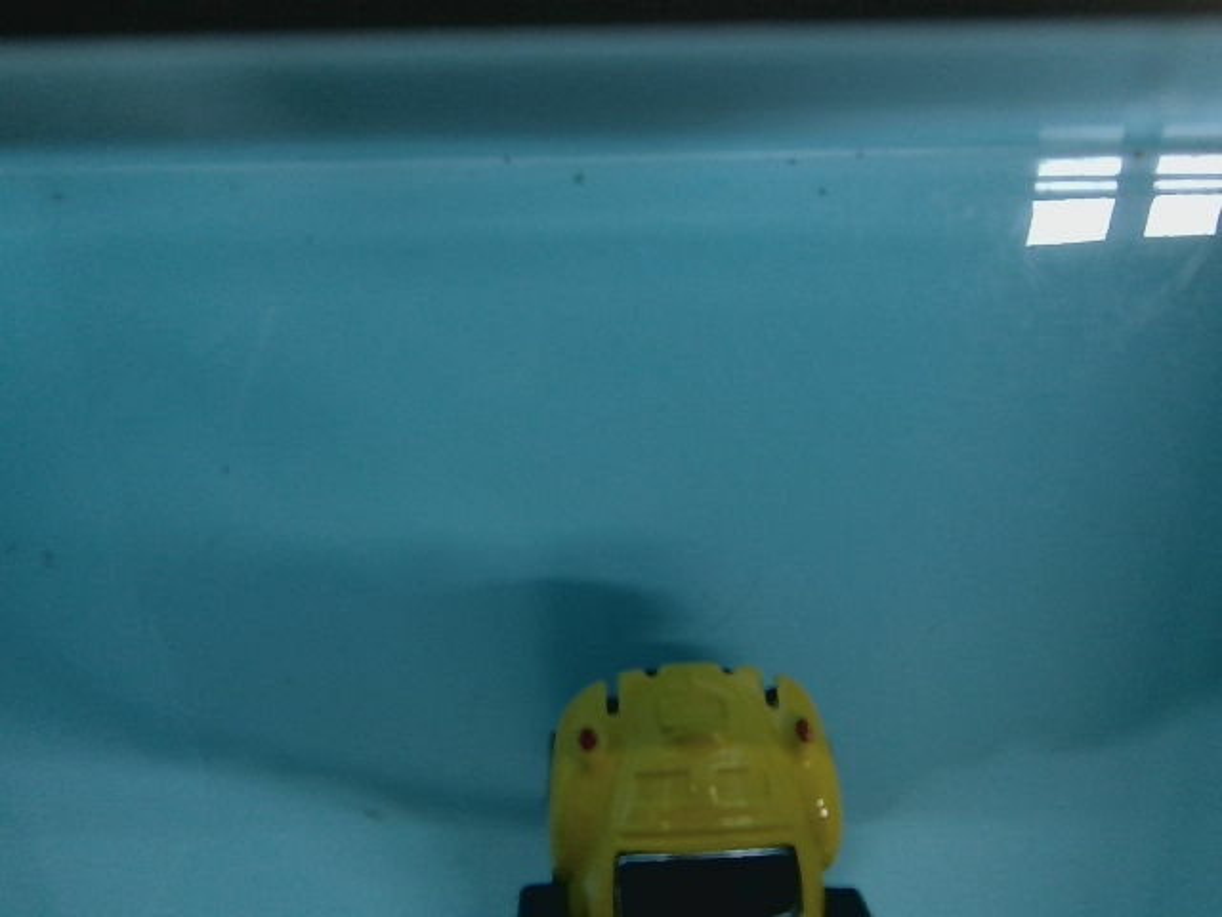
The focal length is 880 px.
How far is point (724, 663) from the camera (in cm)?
17.1
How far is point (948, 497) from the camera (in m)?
0.158
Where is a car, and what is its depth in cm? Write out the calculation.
Position in the image: (694, 772)
Endpoints: (550, 789), (839, 789)
Span in pixels = 839 - 550 = 289 px
True span ≈ 4.3 cm
Distance = focal length * true span / span in pixels = 880 * 4.3 / 289 = 13.1 cm
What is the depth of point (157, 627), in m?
0.167
